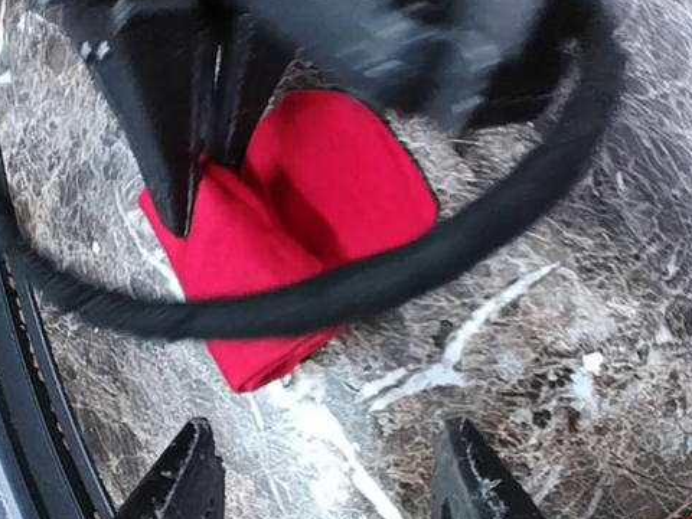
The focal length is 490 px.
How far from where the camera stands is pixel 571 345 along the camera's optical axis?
13.6 cm

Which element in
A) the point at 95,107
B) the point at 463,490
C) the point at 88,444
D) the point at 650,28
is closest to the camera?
the point at 463,490

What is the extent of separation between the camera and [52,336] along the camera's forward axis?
0.596ft

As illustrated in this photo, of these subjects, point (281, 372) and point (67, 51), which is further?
point (67, 51)

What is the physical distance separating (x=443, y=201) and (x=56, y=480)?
189 millimetres

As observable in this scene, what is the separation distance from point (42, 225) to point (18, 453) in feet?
0.35

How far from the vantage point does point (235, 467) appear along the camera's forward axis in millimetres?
153

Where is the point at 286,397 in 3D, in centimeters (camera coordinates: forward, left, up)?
(15.3, 1.9, -4.4)

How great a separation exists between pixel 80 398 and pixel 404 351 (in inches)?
5.11

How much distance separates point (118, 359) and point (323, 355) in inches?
3.20

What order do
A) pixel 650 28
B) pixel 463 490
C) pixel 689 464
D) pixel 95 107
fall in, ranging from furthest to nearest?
1. pixel 95 107
2. pixel 650 28
3. pixel 689 464
4. pixel 463 490

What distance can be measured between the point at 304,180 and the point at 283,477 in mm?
97

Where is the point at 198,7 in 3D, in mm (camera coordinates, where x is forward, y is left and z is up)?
(97, 32, 56)

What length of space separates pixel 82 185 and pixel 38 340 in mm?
71

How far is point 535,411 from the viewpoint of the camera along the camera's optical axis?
13.5 cm

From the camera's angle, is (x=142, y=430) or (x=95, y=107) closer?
(x=142, y=430)

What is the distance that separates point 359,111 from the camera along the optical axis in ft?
0.52

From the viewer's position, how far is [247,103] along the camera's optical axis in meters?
0.13

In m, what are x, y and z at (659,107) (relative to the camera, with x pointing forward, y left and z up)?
(0.140, -0.107, 0.052)

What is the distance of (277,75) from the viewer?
12.6 cm

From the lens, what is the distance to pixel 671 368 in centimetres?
12.6

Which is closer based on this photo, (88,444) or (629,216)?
(629,216)

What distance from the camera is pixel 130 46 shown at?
94 mm
